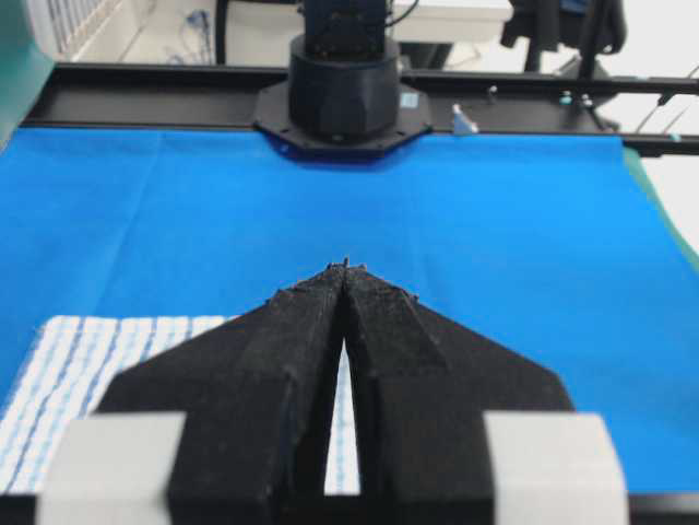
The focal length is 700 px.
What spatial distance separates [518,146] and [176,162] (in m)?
0.357

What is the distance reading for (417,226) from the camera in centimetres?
61.4

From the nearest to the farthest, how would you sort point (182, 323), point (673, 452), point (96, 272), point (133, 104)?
1. point (673, 452)
2. point (182, 323)
3. point (96, 272)
4. point (133, 104)

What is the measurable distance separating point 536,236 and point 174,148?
1.212 feet

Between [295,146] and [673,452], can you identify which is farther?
[295,146]

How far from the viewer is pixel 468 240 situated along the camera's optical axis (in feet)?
1.969

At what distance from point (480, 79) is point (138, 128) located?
1.340 feet

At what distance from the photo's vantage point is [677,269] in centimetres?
57.8

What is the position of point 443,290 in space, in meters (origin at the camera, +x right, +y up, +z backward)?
(0.084, -0.025, -0.545)

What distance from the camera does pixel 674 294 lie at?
0.550 m

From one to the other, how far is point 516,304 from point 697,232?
1.937 ft

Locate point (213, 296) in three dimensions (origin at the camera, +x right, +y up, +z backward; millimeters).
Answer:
(-95, -30, -534)

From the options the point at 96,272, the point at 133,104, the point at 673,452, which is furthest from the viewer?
the point at 133,104

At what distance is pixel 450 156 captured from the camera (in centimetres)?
71.5

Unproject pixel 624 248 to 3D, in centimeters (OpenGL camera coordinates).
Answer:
(24.8, 0.8, -59.9)

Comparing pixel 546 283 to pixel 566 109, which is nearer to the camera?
pixel 546 283

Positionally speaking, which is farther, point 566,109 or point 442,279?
point 566,109

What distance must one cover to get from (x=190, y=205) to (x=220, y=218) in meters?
0.035

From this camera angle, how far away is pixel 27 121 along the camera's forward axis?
746 mm

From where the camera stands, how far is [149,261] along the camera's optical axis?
1.865 feet

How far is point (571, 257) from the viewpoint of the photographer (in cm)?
58.6

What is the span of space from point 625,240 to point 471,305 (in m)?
0.177

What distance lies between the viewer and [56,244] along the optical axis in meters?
0.578
